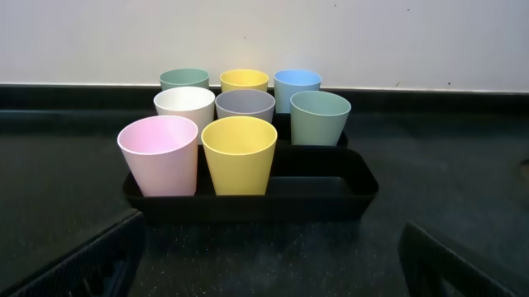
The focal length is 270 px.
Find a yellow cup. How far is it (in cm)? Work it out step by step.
Location: (240, 137)
Endpoints: (238, 116), (240, 194)
Size in pixels = √((240 - 238)² + (194 - 116)²) = 78 px
True size ≈ 8.3 cm
Depth = focal length × true size / size in pixels = 270 × 8.3 / 78 = 28.7 cm
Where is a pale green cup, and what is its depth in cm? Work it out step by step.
Location: (327, 118)
Endpoints: (291, 118), (346, 118)
Size in pixels = 346 - 291 = 55 px
True size ≈ 6.5 cm
Depth = focal length × true size / size in pixels = 270 × 6.5 / 55 = 31.9 cm
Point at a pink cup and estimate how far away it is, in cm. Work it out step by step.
Location: (157, 140)
Endpoints: (157, 116), (157, 195)
Size in pixels = 195 - 116 = 79 px
True size ≈ 8.0 cm
Depth = focal length × true size / size in pixels = 270 × 8.0 / 79 = 27.3 cm
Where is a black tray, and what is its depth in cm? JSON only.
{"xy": [322, 182], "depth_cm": 33.7}
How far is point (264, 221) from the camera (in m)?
0.278
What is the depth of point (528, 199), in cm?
32.8
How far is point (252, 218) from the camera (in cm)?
27.4
